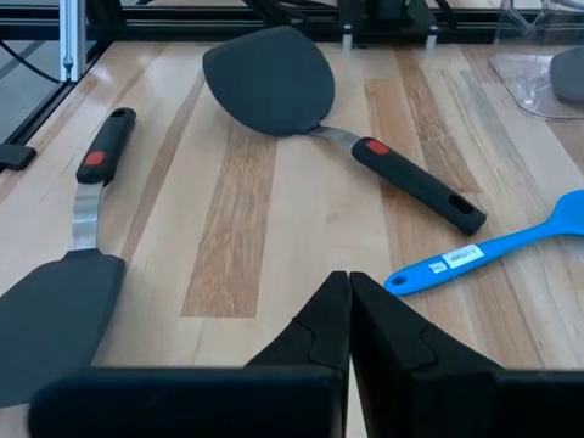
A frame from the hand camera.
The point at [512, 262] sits 26 cm from the camera.
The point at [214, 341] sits 23 cm from the camera.
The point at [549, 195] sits 31 cm from the camera.
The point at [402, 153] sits 35 cm from the camera.
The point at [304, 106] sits 38 cm from the camera.
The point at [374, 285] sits 9 cm from the camera.
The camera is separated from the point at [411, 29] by 49 cm.
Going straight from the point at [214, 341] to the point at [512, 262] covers 20 cm.
